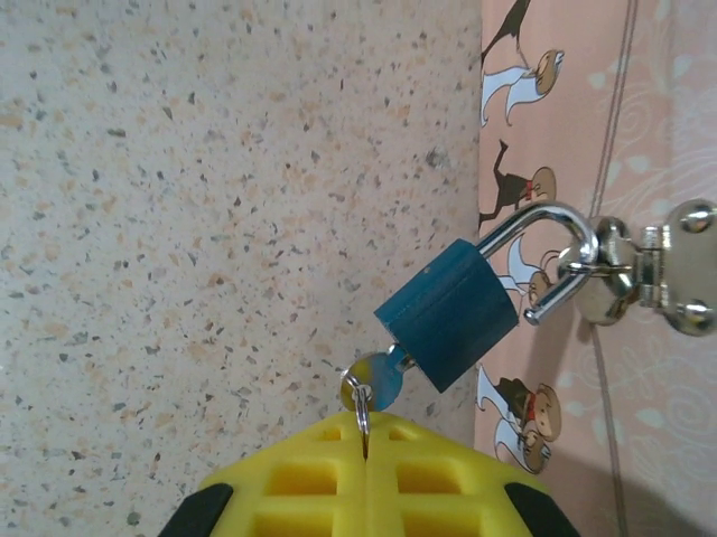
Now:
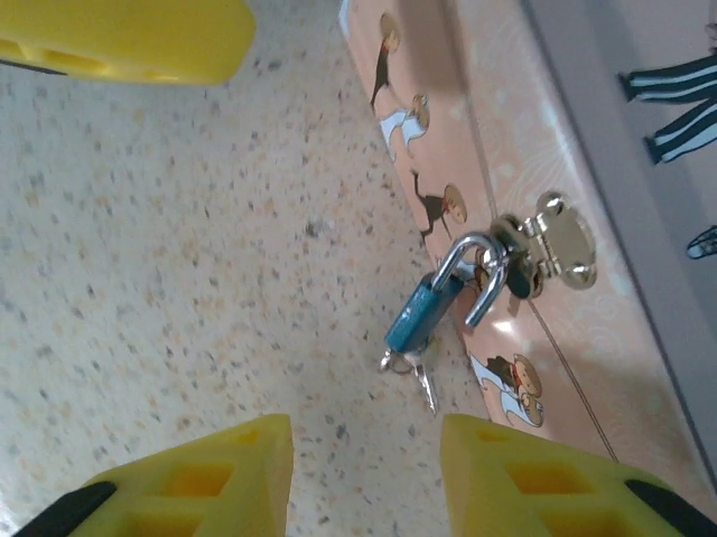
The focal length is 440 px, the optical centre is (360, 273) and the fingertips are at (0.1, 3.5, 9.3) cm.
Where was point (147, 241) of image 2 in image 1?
[272, 80]
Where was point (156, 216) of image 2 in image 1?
[292, 59]
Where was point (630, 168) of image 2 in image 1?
out of view
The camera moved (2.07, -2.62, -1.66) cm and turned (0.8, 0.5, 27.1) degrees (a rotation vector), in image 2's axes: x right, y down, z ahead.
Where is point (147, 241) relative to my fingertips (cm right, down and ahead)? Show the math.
Match in image 1: (272, 80)
Lens distortion: small
With the camera's turn undone = (272, 80) rotated by (-0.8, -0.5, -27.1) degrees = (192, 148)
Parallax in y = 148 - 241 = -93 px
Pixels from centre = 148 - 273 = -125 px
Depth = (focal length * move down - pixels from centre * move ahead) / parallax = (440 * (-2.62) - (-125) * (-1.66)) / (-93) = (-1152.8 - 207.5) / (-93) = -1360.3 / (-93) = 14.6 cm
Right of the camera = (x - centre x) * depth / focal length = (147 - 360) * 14.6 / 440 = -7.1 cm
Down from the camera = (y - centre y) * depth / focal length = (241 - 273) * 14.6 / 440 = -1.1 cm
Offset = (right, down, depth) - fingertips = (-7.1, -1.1, 14.6) - (0.1, 3.5, 9.3) = (-7.2, -4.6, 5.3) cm
Would the fingertips close on that exact spot? no
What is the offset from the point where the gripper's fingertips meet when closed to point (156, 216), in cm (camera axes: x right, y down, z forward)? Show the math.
Match in image 1: (292, 59)
Lens distortion: small
With the camera's turn undone = (292, 59) rotated by (-0.8, -0.5, -27.1) degrees = (200, 121)
Parallax in y = 121 - 216 = -95 px
Pixels from centre = 121 - 273 = -152 px
Depth = (focal length * move down - pixels from centre * move ahead) / parallax = (440 * (-2.62) - (-152) * (-1.66)) / (-95) = (-1152.8 - 252.32) / (-95) = -1405.12 / (-95) = 14.8 cm
Right of the camera = (x - centre x) * depth / focal length = (156 - 360) * 14.8 / 440 = -6.9 cm
Down from the camera = (y - centre y) * depth / focal length = (216 - 273) * 14.8 / 440 = -1.9 cm
Offset = (right, down, depth) - fingertips = (-6.9, -1.9, 14.8) - (0.1, 3.5, 9.3) = (-7.0, -5.4, 5.5) cm
Would the fingertips close on that exact spot? no
